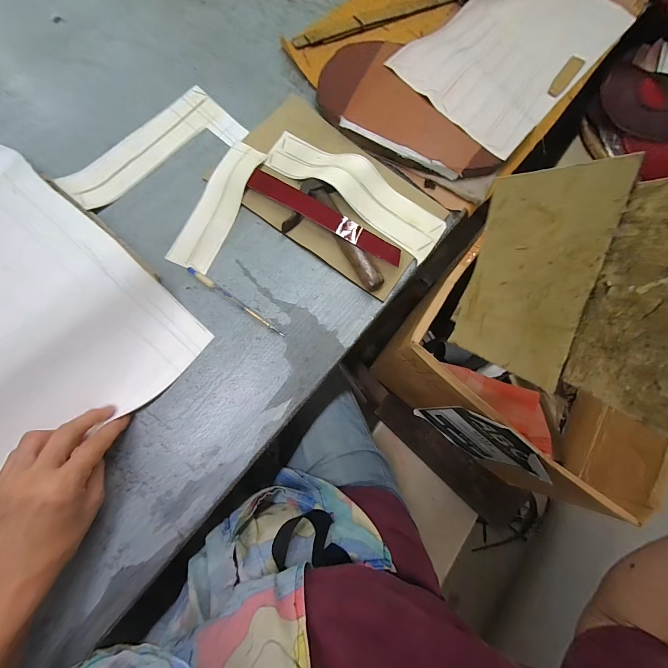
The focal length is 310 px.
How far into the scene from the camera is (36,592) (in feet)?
0.853

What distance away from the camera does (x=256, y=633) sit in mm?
222

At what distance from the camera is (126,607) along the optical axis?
0.316 meters

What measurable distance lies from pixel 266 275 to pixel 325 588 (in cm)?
32.8

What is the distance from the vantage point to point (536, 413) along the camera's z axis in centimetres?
51.0

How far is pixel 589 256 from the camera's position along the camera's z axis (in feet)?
0.727

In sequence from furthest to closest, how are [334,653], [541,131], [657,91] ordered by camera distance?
[657,91] → [541,131] → [334,653]

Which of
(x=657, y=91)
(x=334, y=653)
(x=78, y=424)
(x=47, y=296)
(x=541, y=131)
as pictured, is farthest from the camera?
(x=657, y=91)

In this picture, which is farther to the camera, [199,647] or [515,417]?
[515,417]

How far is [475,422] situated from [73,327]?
1.613 ft

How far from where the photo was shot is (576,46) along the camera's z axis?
0.539 m

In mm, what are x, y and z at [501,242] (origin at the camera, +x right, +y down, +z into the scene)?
(161, -88, 293)

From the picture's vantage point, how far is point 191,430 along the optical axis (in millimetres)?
359

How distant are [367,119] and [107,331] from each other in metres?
0.436

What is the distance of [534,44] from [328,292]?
23.51 inches

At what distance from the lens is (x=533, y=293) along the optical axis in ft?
0.856

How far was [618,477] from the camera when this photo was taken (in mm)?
411

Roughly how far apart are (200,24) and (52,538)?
2.290ft

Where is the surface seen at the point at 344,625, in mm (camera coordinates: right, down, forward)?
(7, 194, 210)

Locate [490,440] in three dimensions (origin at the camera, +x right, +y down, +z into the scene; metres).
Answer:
(0.214, 0.146, 0.422)

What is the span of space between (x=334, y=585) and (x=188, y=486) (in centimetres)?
19.0

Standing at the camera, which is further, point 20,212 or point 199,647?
point 20,212

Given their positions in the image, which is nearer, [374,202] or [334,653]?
[334,653]
